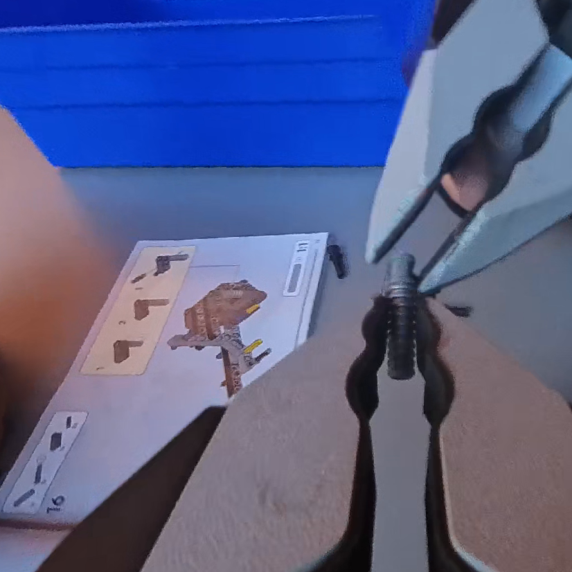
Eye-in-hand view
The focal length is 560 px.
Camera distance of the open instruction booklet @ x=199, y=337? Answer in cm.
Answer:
32.2 centimetres
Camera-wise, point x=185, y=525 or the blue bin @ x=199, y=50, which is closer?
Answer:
point x=185, y=525
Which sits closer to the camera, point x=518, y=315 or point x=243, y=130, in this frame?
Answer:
point x=518, y=315
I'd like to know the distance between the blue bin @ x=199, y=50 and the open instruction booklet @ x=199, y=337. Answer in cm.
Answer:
17.2 centimetres
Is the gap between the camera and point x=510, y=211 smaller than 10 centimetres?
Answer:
no
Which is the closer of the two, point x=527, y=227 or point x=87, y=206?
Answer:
point x=527, y=227
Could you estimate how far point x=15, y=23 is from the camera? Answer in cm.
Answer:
47.1 centimetres
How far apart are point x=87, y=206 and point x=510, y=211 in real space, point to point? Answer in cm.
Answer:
35.6 centimetres
